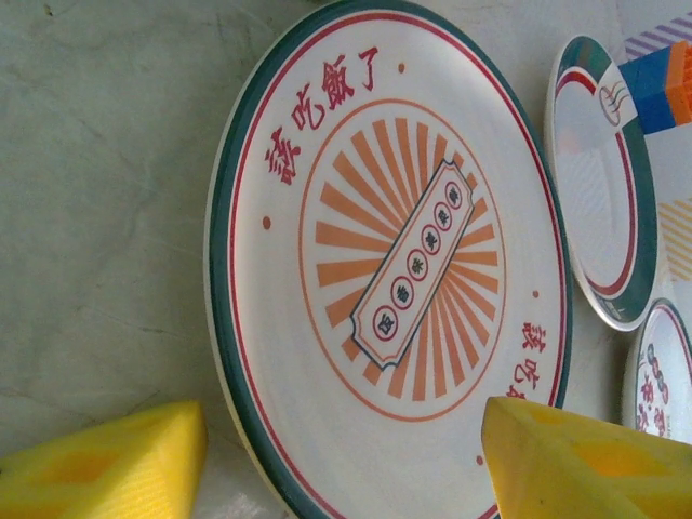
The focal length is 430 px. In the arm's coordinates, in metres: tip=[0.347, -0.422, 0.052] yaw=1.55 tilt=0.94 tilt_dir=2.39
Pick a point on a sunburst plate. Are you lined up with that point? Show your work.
Sunburst plate: pixel (400, 260)
Where the gripper would land if lowered vertically: (292, 411)
Offset right in the picture ≈ 0.044 m
Offset up in the picture ≈ 0.044 m
Picture right, in the arm's axes = (cos(yaw), sin(yaw)) = (cos(1.55), sin(1.55)) = (0.021, 1.000)
Picture up, in the arm's axes = (-sin(yaw), cos(yaw)) = (-1.000, 0.021)
Move = offset right × picture right + offset up × picture up = 0.044 × (0.021, 1.000) + 0.044 × (-1.000, 0.021) = (-0.043, 0.045) m
Goal = tip + move = (0.347, -0.422) + (-0.043, 0.045) = (0.304, -0.377) m
Distance to move = √((-0.043)² + 0.045²) = 0.062 m
Lined up (within 0.02 m)? 0.062 ≥ 0.02, so no
